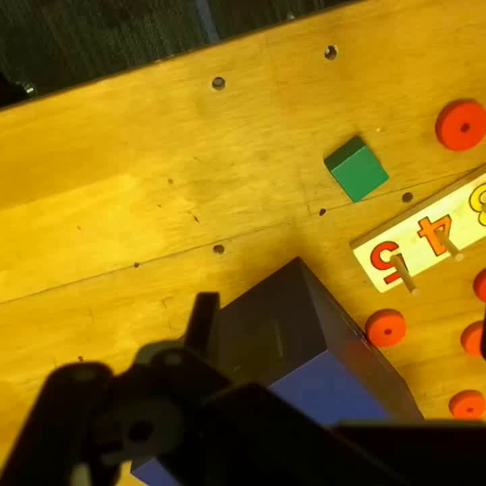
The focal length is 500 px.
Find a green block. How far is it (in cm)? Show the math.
Location: (354, 164)
Endpoints: (340, 148), (372, 190)
Size in pixels = √((372 - 340)² + (190 - 148)²) = 53 px
Real size ≈ 3.9 cm
Distance = focal length · real size / size in pixels = 500 · 3.9 / 53 = 36.8 cm
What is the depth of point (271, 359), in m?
0.34
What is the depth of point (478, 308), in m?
0.46
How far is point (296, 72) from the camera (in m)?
0.34
